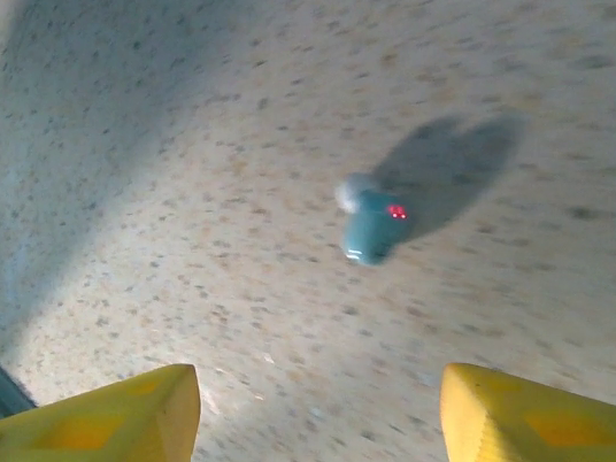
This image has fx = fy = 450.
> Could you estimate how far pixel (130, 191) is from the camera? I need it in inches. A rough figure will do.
It's 8 inches away.
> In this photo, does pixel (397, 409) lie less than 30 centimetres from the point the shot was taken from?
Yes
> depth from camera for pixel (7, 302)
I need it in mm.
Somewhere near 251 millimetres.
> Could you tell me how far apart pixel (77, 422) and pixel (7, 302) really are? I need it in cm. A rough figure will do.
approx 22 centimetres
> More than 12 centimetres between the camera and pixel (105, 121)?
Yes
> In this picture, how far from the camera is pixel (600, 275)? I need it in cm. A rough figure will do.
Estimated at 11 centimetres.
